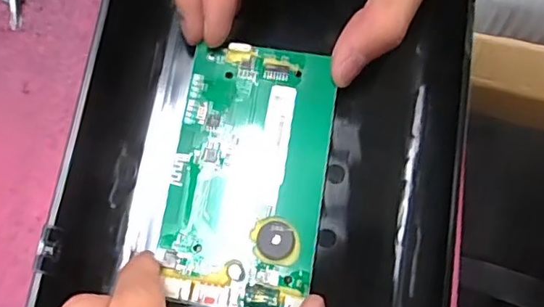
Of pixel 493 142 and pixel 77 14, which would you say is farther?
pixel 493 142

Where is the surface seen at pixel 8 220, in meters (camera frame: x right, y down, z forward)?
(-0.107, 0.027, 0.232)

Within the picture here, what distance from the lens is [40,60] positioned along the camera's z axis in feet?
0.824

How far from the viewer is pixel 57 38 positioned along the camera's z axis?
0.835 ft

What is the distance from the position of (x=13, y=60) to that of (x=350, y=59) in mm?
144

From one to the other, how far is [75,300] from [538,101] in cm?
50.0

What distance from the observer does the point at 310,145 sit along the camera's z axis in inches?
9.28

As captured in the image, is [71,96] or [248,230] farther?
[71,96]

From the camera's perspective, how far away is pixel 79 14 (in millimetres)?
258

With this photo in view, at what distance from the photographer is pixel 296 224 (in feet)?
0.740

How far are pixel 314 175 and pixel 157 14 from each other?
0.455 feet

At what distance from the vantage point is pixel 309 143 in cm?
23.6

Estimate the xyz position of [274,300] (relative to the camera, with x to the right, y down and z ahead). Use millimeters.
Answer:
(1, 54, 210)

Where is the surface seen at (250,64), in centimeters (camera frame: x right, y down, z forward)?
(-0.9, -3.7, 24.1)

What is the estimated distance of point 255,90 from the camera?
239 millimetres

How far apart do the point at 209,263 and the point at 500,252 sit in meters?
0.291

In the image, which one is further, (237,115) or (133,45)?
(133,45)

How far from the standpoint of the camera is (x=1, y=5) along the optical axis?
258mm

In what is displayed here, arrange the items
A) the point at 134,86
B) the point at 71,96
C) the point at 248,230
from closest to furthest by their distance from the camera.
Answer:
the point at 248,230
the point at 71,96
the point at 134,86

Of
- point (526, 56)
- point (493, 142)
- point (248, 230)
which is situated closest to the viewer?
point (248, 230)

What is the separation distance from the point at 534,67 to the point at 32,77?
1.461 feet

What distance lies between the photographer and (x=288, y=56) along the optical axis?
24.2 centimetres

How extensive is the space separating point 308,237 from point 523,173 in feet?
0.975
